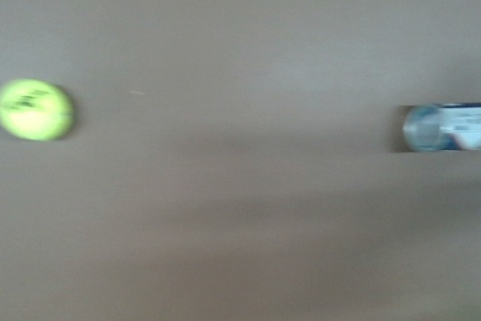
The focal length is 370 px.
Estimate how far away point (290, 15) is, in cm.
50.3
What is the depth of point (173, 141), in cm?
50.9
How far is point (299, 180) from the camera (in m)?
0.577
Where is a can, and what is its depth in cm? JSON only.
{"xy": [464, 128], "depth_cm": 54.7}
